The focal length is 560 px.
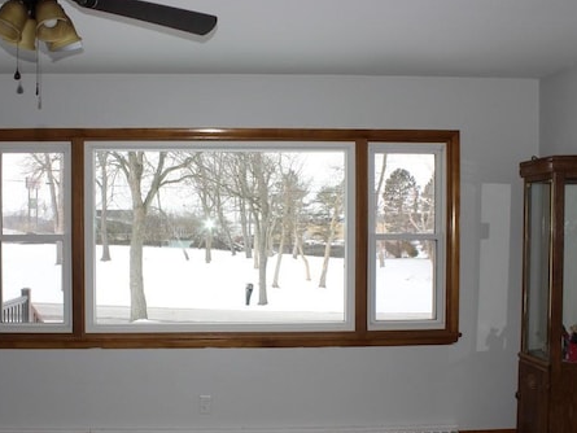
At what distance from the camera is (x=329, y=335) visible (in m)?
3.93

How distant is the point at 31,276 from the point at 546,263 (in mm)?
3436

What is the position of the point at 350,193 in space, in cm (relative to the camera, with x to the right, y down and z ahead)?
(43, -16, 398)

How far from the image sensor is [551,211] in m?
3.49

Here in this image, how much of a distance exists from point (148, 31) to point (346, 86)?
153 cm

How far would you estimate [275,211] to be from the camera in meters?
4.02

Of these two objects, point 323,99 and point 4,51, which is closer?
point 4,51

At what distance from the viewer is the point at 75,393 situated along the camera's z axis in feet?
12.3

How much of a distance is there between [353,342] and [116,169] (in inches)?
81.9

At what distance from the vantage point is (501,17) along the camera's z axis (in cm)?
292

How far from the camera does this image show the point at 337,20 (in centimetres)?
288

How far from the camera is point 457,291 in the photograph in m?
4.04

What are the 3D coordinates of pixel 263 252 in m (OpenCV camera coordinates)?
(-0.18, 0.26, 4.01)

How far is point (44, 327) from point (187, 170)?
1493 mm

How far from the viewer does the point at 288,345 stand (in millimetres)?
3886

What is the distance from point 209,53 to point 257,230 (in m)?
1.27

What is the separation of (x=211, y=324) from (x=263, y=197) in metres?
0.98

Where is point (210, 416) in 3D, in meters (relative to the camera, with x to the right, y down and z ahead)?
(-0.54, 1.40, 3.83)

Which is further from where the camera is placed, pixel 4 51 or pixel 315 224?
pixel 315 224

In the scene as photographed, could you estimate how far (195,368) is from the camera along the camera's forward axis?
383 cm

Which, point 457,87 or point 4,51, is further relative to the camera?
point 457,87
